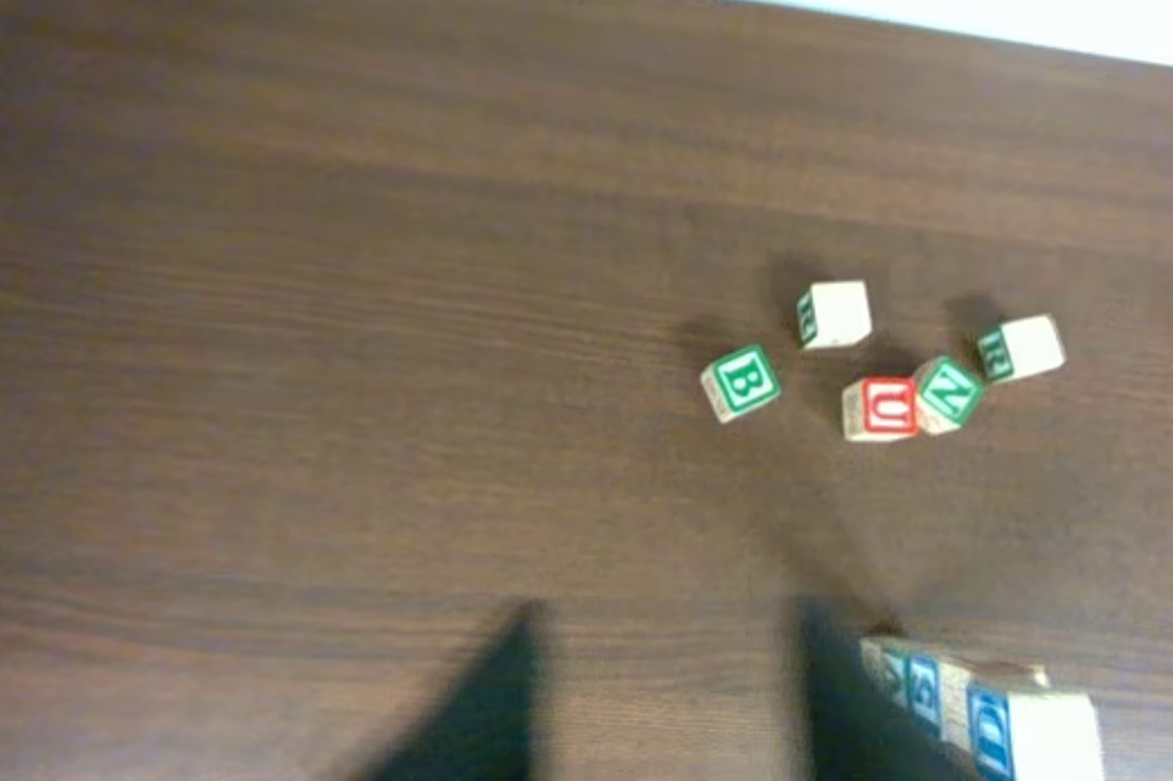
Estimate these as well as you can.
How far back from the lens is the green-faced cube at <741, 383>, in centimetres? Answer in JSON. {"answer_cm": 38.7}
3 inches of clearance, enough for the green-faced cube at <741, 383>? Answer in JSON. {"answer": true}
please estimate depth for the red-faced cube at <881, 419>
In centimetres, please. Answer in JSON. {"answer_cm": 39.1}
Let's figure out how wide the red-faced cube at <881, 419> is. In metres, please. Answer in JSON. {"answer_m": 0.038}
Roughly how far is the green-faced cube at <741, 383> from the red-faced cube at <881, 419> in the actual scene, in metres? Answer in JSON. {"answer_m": 0.078}
